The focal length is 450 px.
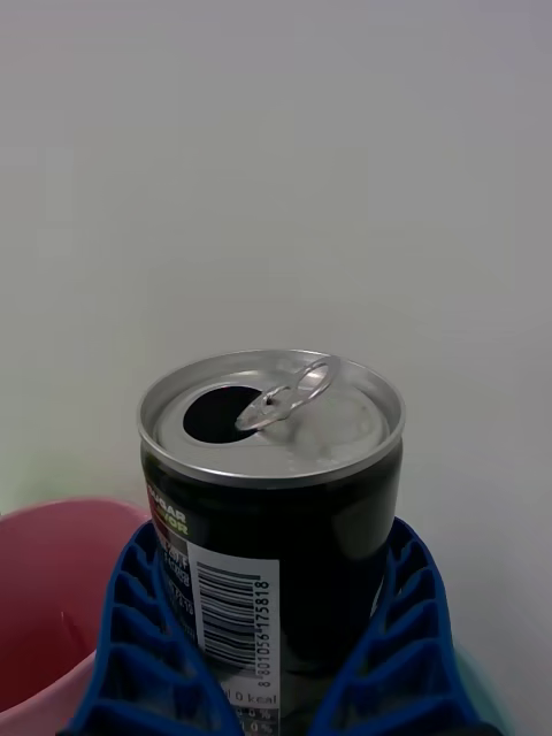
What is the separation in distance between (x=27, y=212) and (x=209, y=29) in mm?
182

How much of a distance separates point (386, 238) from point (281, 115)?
0.090 m

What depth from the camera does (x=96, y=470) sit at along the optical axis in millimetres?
406

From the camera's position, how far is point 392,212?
250 mm

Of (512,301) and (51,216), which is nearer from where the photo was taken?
(512,301)

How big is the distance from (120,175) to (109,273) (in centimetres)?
6.6

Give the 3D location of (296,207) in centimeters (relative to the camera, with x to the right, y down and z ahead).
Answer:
(1.4, -9.6, 26.4)

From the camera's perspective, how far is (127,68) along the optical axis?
0.867 ft

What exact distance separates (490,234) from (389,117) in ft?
0.266

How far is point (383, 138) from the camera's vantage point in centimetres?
24.0

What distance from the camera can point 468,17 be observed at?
21.4 centimetres

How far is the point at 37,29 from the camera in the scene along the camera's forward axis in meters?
0.274

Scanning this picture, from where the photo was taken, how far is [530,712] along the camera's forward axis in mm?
305

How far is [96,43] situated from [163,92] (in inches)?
1.99

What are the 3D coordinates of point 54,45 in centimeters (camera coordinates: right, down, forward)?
(-13.3, -20.0, 27.4)

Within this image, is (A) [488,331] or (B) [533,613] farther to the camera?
(B) [533,613]

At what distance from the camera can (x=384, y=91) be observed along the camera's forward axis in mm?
231

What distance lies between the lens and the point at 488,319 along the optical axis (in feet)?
0.815

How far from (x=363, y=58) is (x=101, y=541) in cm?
35.7

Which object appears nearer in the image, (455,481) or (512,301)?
(512,301)

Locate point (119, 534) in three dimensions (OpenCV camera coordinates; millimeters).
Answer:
(-113, 120, 333)

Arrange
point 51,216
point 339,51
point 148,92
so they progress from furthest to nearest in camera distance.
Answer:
1. point 51,216
2. point 148,92
3. point 339,51

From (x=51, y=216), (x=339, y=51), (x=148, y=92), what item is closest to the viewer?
(x=339, y=51)
